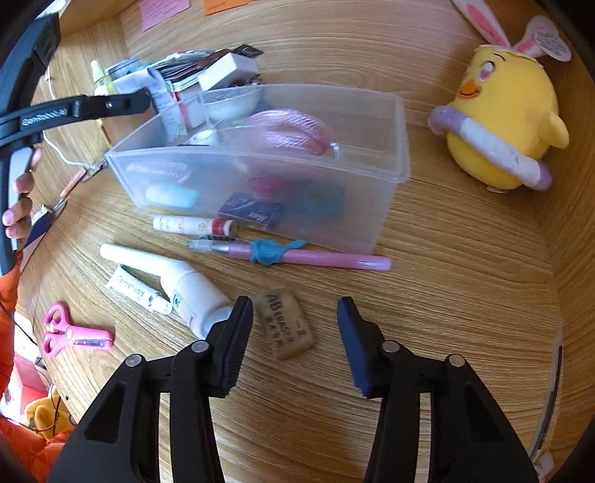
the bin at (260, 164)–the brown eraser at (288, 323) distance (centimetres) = 8.8
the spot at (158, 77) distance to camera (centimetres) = 23.1
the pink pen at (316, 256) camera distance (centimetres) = 15.0
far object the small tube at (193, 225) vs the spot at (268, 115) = small tube at (193, 225)
